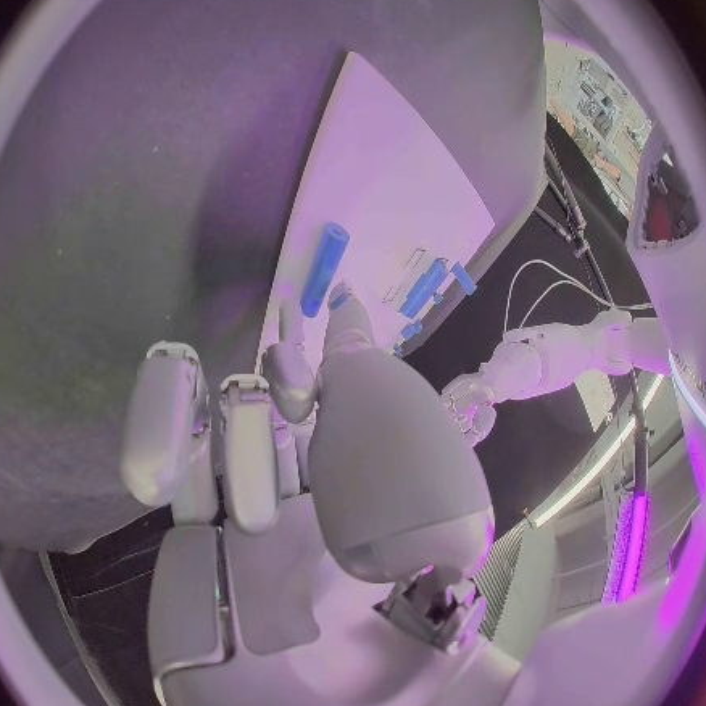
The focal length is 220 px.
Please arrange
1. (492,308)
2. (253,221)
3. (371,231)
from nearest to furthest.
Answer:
1. (253,221)
2. (371,231)
3. (492,308)

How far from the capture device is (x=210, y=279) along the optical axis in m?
0.086

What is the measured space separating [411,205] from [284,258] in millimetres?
98

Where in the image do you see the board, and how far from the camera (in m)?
(392, 171), 0.107 m

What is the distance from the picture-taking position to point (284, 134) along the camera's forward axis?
63 millimetres

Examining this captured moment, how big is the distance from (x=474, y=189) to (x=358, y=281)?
15.3 cm

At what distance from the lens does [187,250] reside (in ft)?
0.223

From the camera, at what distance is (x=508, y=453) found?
0.919 meters

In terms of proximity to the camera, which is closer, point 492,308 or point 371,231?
point 371,231

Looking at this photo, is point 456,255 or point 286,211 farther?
point 456,255

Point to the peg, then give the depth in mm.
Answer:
(324, 268), 113 mm

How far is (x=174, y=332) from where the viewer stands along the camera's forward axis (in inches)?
3.48

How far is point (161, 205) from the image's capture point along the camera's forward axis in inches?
1.92

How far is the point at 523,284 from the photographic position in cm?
61.4

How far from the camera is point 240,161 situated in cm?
6.0

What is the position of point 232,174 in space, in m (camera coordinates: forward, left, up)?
(0.061, 0.042, 0.052)

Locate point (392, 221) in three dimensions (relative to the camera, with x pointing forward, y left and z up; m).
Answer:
(0.142, -0.029, 0.074)

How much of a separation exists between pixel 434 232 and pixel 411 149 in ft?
0.340

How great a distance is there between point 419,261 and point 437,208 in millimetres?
42
